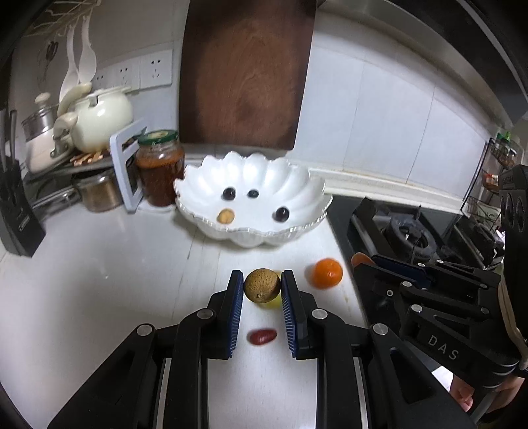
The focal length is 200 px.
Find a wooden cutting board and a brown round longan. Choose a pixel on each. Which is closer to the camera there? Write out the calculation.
Wooden cutting board: pixel (246, 73), depth ≈ 33.0 cm
Brown round longan: pixel (262, 285), depth ≈ 11.1 cm
Depths: 11.1 < 33.0
Closer to the camera: brown round longan
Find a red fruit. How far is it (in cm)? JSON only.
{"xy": [262, 337], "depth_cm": 20.2}
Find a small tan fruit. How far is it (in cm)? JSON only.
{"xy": [225, 216], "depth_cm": 34.1}
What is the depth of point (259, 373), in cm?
17.9
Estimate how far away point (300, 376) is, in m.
0.176
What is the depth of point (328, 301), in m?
0.259
